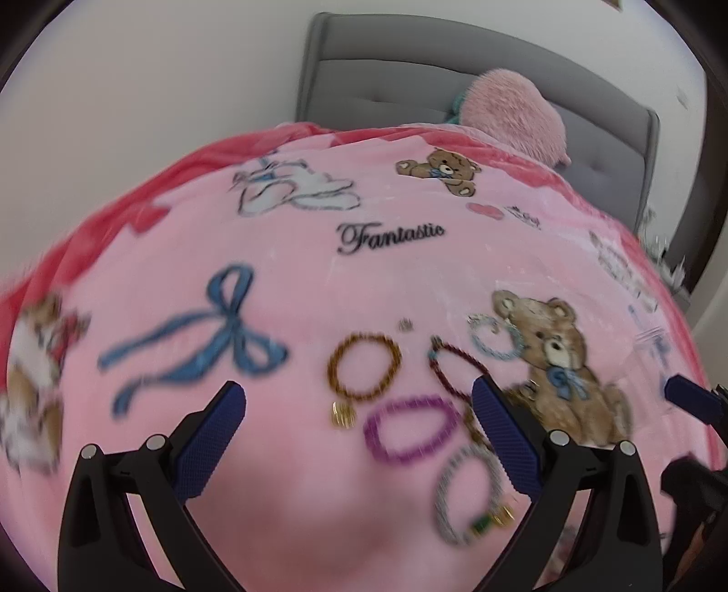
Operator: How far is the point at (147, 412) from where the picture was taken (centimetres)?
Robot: about 14.8 cm
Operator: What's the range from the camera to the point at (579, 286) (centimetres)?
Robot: about 34.6 cm
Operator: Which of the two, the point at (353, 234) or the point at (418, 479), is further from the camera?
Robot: the point at (353, 234)
